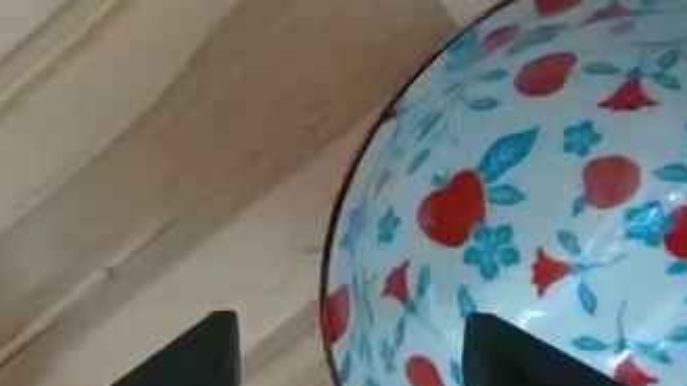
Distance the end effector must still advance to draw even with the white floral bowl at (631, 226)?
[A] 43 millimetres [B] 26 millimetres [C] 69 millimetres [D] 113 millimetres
[C]
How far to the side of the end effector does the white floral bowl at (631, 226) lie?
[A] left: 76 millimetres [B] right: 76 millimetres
[B]
